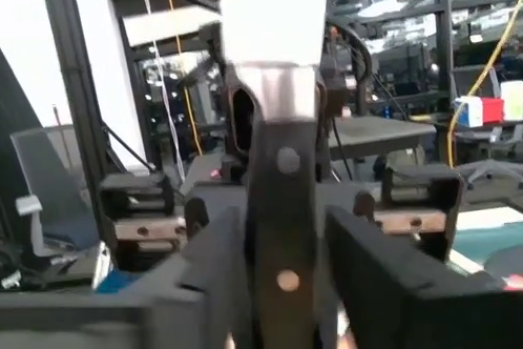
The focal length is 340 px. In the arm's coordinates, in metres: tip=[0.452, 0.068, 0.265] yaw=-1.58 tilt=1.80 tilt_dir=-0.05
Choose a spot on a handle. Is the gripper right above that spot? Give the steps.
Handle: at (283, 223)
Spot straight below the gripper: (289, 216)
Gap right in the image ≈ -0.003 m
Gap up in the image ≈ -0.013 m
Image right, in the arm's axes = (cos(yaw), sin(yaw)) = (cos(-1.58), sin(-1.58)) = (-0.009, -1.000)
Image up, in the arm's axes = (-sin(yaw), cos(yaw)) = (1.000, -0.009)
Move = gap right × image right + gap up × image up = -0.003 × (-0.009, -1.000) + (-0.013) × (1.000, -0.009) = (-0.013, 0.003) m
Target = tip + move = (0.452, 0.068) + (-0.013, 0.003) = (0.439, 0.071) m
Length of the move = √((-0.013)² + 0.003²) = 0.013 m
Lined up (within 0.02 m)? 0.013 < 0.02, so yes
